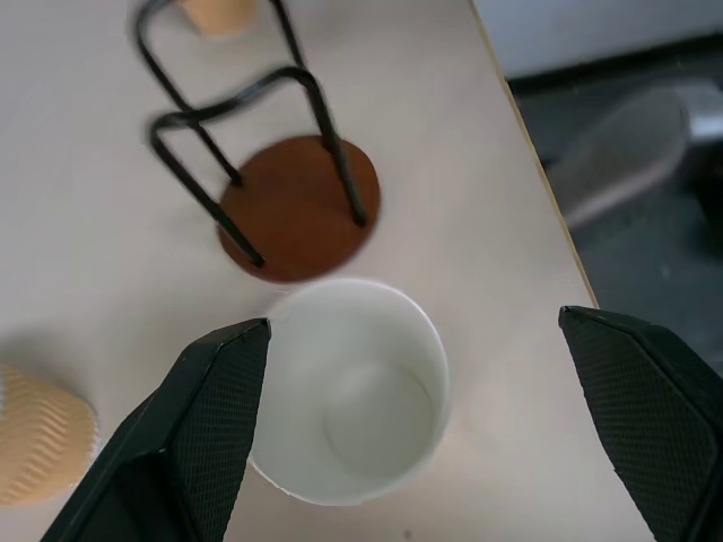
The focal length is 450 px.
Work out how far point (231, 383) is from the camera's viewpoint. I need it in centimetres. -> 8.0 centimetres from the camera.
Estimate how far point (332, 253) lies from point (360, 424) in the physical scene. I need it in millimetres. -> About 96 millimetres apart.
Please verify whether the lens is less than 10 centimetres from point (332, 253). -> no
